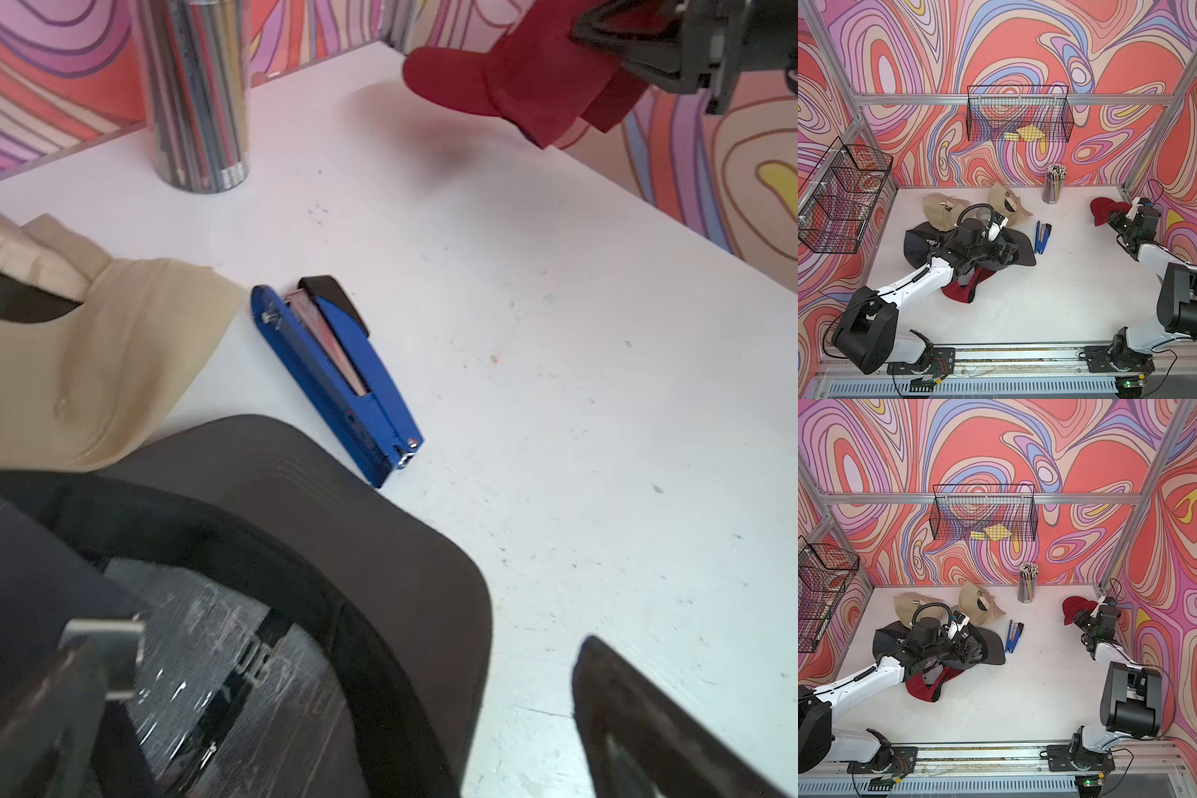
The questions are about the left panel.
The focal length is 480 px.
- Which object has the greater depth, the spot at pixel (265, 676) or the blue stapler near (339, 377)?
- The blue stapler near (339, 377), it's more distant.
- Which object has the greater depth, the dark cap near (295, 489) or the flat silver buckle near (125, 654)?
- The dark cap, it's more distant.
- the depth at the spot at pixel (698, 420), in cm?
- It's about 40.4 centimeters away.
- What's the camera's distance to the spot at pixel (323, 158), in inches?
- The depth is 18.7 inches.
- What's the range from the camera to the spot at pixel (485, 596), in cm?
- 23.8 centimeters.
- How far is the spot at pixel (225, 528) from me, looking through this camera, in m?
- Somewhere near 0.221 meters.
